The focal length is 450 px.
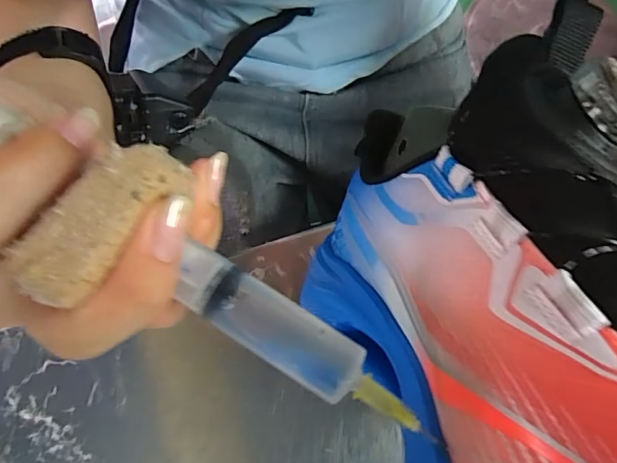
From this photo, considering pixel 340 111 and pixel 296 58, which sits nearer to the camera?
pixel 296 58

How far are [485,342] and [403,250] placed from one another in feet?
0.172

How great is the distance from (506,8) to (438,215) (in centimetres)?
119.5

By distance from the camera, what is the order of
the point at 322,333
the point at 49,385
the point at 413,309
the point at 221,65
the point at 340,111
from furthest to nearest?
1. the point at 340,111
2. the point at 221,65
3. the point at 49,385
4. the point at 413,309
5. the point at 322,333

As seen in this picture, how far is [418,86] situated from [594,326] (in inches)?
14.92

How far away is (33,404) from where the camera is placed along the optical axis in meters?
0.270

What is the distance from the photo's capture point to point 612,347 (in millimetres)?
97

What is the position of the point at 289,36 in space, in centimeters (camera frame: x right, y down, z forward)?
(-1.5, -15.9, 36.7)

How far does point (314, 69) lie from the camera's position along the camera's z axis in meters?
0.388

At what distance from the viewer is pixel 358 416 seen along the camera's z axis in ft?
0.863

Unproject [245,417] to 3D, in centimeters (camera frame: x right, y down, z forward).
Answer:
(-3.7, 10.9, 26.6)

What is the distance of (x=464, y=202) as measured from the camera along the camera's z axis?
14.4cm

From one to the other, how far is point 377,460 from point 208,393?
0.346 ft

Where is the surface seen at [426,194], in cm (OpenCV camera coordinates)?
(4.2, -1.3, 15.9)

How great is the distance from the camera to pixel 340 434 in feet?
0.857

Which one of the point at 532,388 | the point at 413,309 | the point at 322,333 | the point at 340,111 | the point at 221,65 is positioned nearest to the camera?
the point at 532,388

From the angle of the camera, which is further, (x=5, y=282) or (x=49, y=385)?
(x=49, y=385)

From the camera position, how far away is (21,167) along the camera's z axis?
4.19 inches

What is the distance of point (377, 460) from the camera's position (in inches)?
10.14

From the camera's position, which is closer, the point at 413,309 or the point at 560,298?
the point at 560,298

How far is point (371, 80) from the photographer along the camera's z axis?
1.370 ft

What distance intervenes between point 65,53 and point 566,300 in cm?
25.8

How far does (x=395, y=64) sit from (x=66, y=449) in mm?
399
